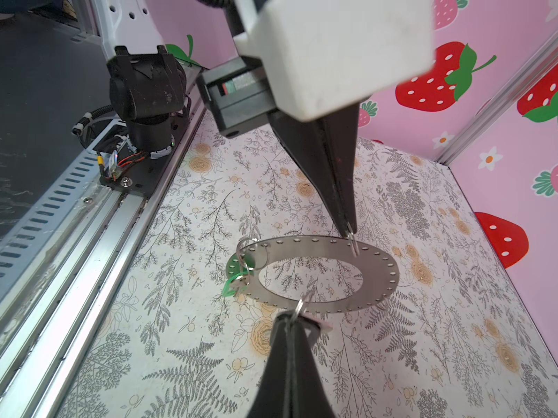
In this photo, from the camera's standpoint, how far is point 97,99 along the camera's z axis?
0.452 metres

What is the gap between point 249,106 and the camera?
0.367ft

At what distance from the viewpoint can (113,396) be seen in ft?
0.781

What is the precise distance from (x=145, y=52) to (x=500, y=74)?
786 millimetres

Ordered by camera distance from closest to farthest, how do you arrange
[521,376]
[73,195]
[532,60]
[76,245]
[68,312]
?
[68,312]
[76,245]
[73,195]
[521,376]
[532,60]

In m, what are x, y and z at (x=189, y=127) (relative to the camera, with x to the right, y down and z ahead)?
(-0.179, -0.155, 0.482)

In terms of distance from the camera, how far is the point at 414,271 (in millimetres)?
426

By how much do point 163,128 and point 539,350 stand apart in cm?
74.6

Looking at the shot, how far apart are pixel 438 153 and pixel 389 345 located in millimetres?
651

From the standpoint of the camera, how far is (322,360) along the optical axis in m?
0.302

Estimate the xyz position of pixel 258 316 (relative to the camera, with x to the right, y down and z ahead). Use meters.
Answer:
(-0.026, 0.132, 0.312)

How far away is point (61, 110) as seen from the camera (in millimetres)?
414

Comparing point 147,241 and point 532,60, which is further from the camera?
point 532,60

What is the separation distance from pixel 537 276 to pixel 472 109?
16.82 inches

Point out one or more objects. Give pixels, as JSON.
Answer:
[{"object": "keyring", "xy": [377, 269]}, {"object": "green key", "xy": [232, 284]}]

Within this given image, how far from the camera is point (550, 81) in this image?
0.506 meters

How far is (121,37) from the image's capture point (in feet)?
0.924

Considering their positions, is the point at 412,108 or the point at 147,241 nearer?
the point at 147,241
